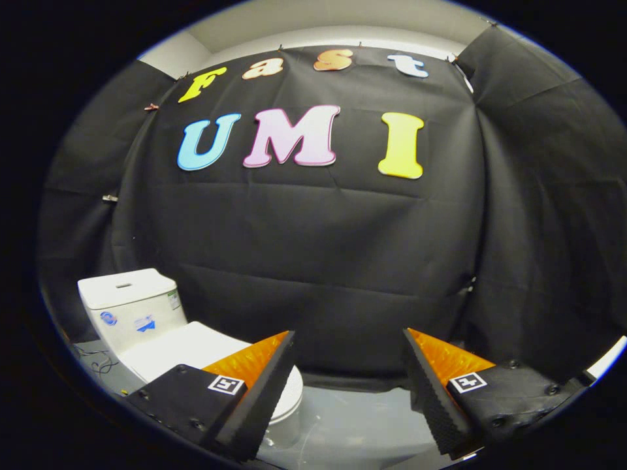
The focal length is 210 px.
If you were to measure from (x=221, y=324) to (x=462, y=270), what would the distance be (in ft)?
3.547

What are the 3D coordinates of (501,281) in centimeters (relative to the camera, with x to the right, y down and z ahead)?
(70.6, 20.0, 56.7)

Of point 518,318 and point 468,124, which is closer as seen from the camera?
point 518,318

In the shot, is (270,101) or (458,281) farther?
(270,101)

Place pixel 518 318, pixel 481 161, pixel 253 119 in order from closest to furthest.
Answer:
pixel 518 318 < pixel 481 161 < pixel 253 119

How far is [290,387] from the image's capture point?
14.22 inches

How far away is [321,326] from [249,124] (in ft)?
3.556

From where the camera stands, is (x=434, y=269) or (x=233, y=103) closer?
(x=434, y=269)

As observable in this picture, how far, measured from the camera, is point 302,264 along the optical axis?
79.3 cm

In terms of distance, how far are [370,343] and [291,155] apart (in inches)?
37.41

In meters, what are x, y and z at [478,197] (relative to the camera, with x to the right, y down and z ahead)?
(0.700, -0.200, 0.714)

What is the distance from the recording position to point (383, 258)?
2.468 ft

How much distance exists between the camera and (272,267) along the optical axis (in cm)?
80.8

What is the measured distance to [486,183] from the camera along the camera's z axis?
70.2 cm

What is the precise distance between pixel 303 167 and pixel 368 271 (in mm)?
527

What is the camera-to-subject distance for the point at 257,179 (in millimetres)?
840

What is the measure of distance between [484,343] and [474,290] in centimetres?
28.3

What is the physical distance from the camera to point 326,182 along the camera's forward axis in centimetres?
80.0

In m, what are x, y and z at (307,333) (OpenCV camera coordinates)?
(-0.040, 0.459, 0.791)

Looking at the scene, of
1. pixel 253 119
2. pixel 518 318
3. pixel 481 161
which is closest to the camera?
pixel 518 318

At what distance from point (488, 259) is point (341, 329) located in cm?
69.5

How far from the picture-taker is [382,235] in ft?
2.490

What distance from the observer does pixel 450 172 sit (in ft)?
2.413
